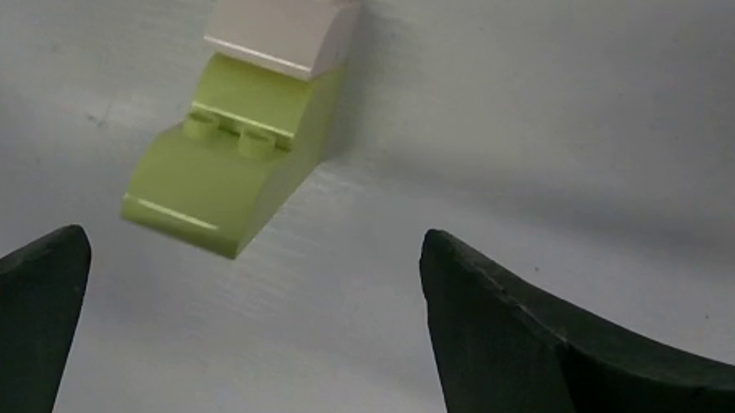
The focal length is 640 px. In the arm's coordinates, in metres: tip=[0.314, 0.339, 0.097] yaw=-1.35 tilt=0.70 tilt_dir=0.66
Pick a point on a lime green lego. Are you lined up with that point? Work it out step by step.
Lime green lego: pixel (213, 178)
Where the gripper would land if it went straight down: (264, 233)
Gap right in the picture ≈ -0.012 m
Gap up in the picture ≈ 0.013 m
Picture right, in the arm's axes = (cos(yaw), sin(yaw)) = (cos(-1.35), sin(-1.35)) = (0.219, -0.976)
Picture up, in the arm's axes = (-sin(yaw), cos(yaw)) = (0.976, 0.219)
Move = gap right × picture right + gap up × picture up = -0.012 × (0.219, -0.976) + 0.013 × (0.976, 0.219) = (0.010, 0.015) m
Target = tip + move = (0.314, 0.339) + (0.010, 0.015) = (0.324, 0.354) m
Distance to move = √(0.010² + 0.015²) = 0.018 m
Lined up (within 0.02 m)? 0.018 < 0.02, so yes
